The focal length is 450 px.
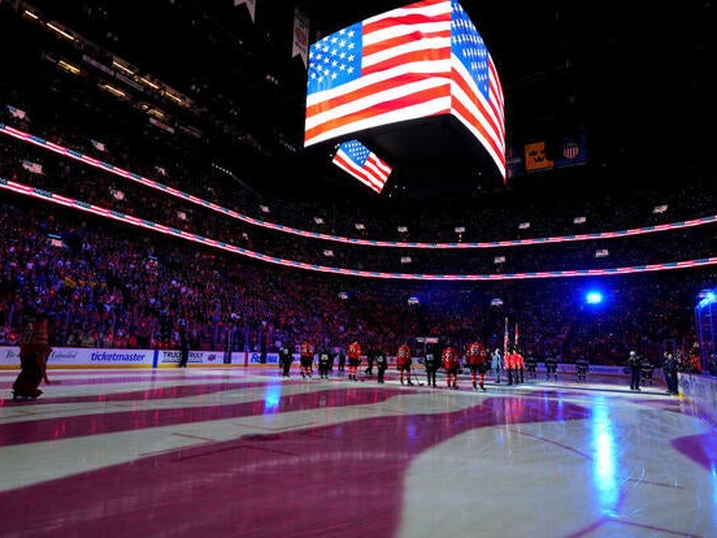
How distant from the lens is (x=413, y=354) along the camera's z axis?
4551 cm

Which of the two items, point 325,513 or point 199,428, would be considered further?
point 199,428

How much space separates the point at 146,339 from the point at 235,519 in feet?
80.7

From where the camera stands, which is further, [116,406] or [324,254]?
[324,254]

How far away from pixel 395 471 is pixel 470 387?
15628mm

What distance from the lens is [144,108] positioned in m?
32.5

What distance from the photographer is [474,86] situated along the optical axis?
514 inches

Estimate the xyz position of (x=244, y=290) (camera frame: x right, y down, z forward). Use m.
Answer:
(-9.88, 1.86, 38.61)

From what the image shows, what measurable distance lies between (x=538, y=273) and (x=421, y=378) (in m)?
28.7

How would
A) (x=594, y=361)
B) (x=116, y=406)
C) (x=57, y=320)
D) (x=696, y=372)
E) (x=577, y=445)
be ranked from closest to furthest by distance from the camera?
(x=577, y=445)
(x=116, y=406)
(x=696, y=372)
(x=57, y=320)
(x=594, y=361)

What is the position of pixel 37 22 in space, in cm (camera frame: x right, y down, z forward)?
(-1692, -1295, 2306)

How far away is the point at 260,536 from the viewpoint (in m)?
2.88

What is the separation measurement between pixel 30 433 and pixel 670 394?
69.9 feet

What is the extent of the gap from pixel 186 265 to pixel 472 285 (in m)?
33.1

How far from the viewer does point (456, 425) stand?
8.18 meters

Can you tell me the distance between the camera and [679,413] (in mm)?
11628

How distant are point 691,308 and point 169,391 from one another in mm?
43352

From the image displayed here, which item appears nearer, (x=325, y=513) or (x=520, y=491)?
(x=325, y=513)

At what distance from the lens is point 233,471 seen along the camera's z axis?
4.46m

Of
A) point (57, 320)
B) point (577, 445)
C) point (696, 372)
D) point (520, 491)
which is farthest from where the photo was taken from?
point (57, 320)

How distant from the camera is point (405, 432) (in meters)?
7.30

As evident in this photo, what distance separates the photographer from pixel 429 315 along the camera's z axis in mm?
50783

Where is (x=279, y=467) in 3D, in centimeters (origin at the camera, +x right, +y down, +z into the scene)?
(-83, 208, 469)
